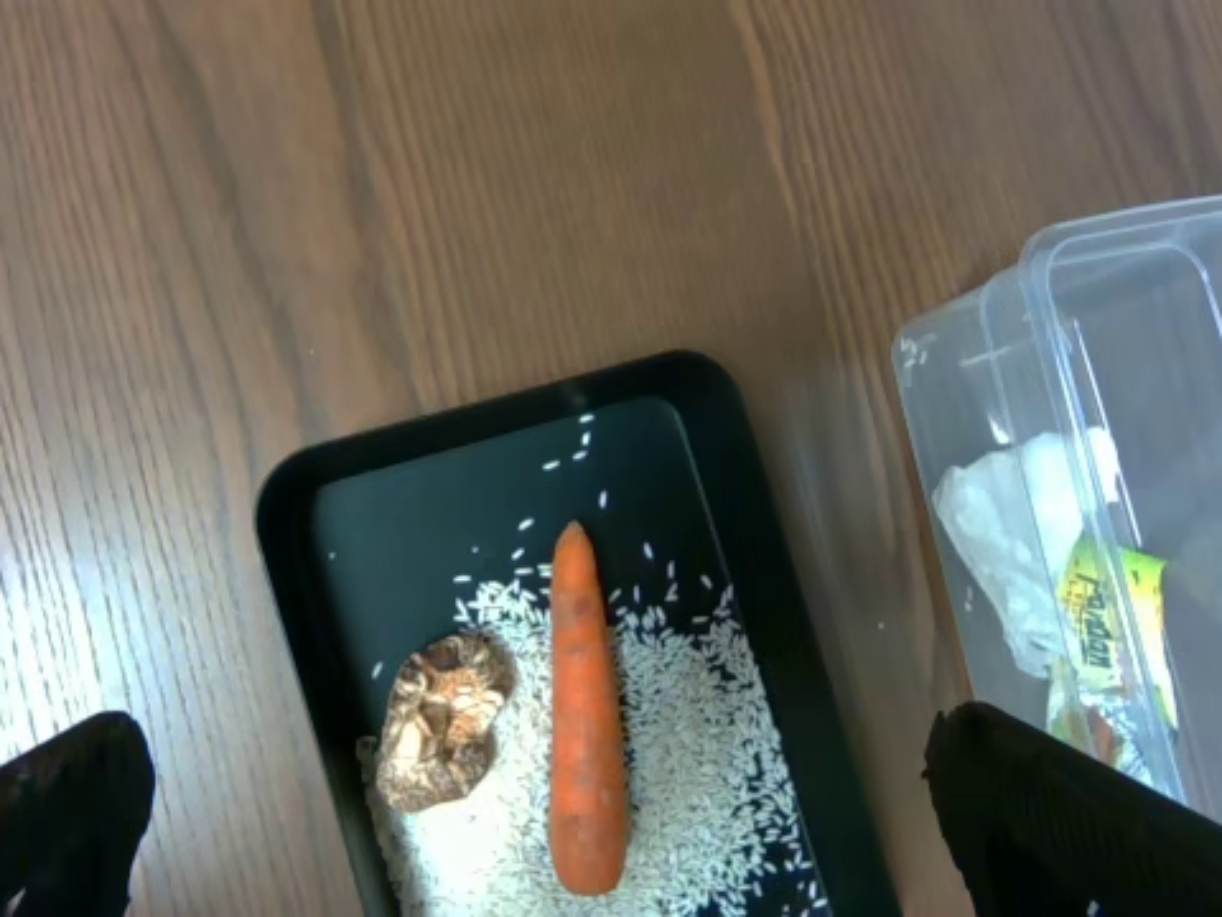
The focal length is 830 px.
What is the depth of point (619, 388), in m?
0.336
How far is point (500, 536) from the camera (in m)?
0.332
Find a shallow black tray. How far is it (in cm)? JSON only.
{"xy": [393, 508], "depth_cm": 32.4}
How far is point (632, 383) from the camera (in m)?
0.337
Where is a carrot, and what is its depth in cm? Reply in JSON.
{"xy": [584, 767], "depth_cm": 30.6}
